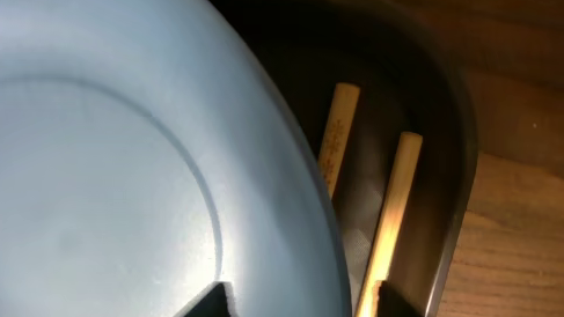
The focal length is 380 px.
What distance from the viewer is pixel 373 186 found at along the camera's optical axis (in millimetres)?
125

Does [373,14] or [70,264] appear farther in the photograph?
[70,264]

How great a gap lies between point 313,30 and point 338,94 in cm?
2.1

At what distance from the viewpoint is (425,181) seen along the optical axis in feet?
0.399

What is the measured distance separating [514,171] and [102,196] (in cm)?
13.7

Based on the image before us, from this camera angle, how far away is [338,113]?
0.120 metres

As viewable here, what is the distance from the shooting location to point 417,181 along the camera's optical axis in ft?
0.400

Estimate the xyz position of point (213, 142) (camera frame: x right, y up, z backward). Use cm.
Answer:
(-2.0, 0.5, -11.5)

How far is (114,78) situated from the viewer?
4.59 inches

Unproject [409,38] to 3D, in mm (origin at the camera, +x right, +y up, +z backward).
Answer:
(39, 36, -114)

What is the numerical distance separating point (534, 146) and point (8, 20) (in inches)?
6.57

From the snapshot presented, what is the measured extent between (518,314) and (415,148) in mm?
74

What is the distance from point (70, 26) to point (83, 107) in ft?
0.079

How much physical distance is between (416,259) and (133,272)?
0.324 feet

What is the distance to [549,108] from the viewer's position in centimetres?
11.5

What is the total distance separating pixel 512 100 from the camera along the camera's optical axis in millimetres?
116

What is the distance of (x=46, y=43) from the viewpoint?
0.382 ft

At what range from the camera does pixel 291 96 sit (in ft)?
0.402

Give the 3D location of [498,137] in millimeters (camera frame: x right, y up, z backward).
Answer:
(70, 7, -119)
